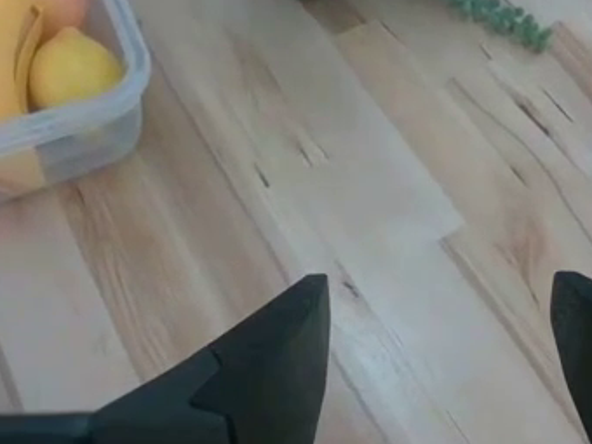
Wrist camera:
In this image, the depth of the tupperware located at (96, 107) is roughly 24.5 cm.
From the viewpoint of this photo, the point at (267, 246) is 29.0 cm away.
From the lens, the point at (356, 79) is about 33.7 cm away.
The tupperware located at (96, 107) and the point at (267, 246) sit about 10.0 cm from each other.
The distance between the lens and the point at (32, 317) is 27.6 cm.
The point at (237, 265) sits 28.5 cm from the camera.
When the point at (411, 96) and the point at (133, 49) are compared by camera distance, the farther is the point at (411, 96).
